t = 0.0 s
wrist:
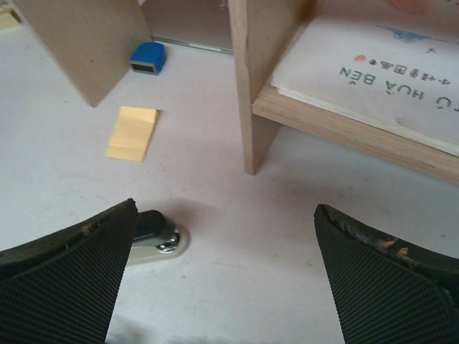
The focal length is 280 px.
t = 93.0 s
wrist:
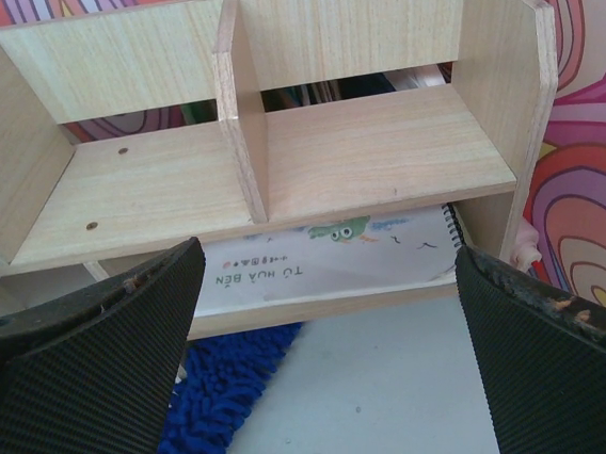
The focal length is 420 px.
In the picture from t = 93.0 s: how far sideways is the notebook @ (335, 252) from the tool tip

2 millimetres right.

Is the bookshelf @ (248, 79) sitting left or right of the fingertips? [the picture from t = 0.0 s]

Right.

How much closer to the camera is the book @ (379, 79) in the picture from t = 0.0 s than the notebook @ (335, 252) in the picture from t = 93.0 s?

212 millimetres.

